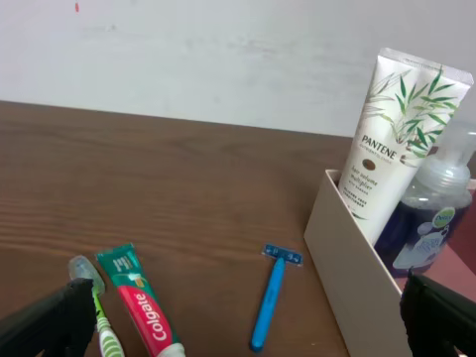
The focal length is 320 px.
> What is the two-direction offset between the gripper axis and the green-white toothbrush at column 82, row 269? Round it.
Shift 13 cm to the left and 11 cm down.
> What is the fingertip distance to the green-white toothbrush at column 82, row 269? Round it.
It measures 21 cm.
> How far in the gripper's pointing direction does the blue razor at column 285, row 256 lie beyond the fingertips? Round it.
The blue razor at column 285, row 256 is 19 cm ahead.
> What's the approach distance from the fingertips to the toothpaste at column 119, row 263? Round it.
Looks like 15 cm.
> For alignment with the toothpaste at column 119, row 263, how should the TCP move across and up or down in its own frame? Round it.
To center the toothpaste at column 119, row 263 on the tool axis, the gripper moves 11 cm to the left and 12 cm down.
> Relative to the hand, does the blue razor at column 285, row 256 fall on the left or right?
My answer: right.
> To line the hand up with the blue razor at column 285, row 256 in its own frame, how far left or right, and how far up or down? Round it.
The sideways and vertical offset from the gripper's axis to the blue razor at column 285, row 256 is 4 cm to the right and 15 cm down.
